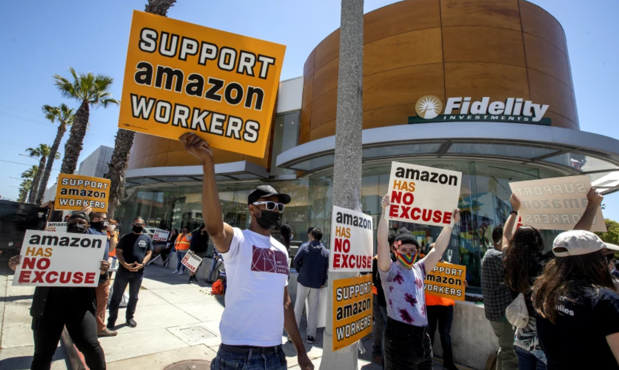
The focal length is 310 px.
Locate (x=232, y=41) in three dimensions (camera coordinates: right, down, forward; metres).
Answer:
(-0.67, -1.25, 2.69)

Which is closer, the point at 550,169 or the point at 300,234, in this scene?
the point at 550,169

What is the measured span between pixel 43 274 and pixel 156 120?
2625 mm

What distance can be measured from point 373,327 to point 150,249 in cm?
482

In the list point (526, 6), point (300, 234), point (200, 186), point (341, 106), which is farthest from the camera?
point (200, 186)

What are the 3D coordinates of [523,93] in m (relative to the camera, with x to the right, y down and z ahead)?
(6.65, -2.83, 9.59)

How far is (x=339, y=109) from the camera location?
14.9 feet

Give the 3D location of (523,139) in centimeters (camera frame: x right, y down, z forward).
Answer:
(557, -118, 803)

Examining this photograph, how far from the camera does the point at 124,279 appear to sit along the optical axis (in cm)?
604

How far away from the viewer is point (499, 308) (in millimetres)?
3572

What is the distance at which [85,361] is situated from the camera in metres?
3.29

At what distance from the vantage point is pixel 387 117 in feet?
34.0

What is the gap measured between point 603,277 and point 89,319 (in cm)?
463

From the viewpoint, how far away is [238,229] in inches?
84.8

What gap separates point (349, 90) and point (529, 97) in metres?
8.15

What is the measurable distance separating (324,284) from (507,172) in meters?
8.24

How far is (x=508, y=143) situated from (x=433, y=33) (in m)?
4.61

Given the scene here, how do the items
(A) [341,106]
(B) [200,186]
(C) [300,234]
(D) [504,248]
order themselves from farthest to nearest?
(B) [200,186] → (C) [300,234] → (A) [341,106] → (D) [504,248]

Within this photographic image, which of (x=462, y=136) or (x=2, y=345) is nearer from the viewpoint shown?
(x=2, y=345)

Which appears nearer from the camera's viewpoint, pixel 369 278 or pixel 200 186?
pixel 369 278

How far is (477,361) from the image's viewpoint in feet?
16.7

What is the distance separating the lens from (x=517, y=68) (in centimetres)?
985

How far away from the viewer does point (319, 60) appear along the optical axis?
43.7 ft
